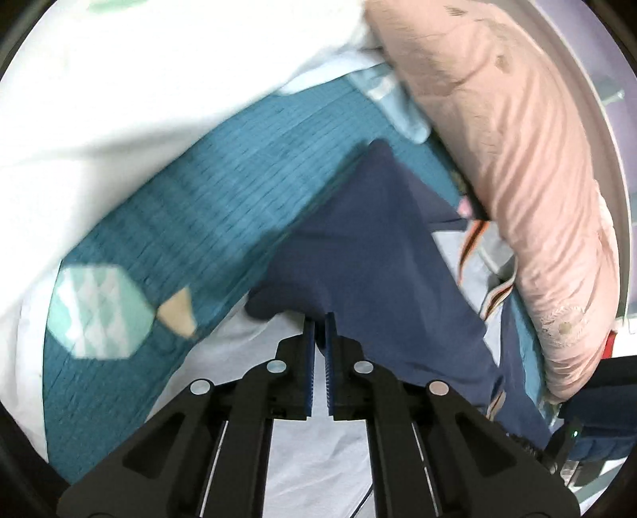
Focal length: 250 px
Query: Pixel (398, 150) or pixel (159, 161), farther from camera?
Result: pixel (398, 150)
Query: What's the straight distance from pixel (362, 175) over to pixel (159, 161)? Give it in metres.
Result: 0.145 metres
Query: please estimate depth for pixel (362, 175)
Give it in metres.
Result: 0.175 metres
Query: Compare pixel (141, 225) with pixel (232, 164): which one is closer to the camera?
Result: pixel (141, 225)
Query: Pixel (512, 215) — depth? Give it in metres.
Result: 0.229 metres
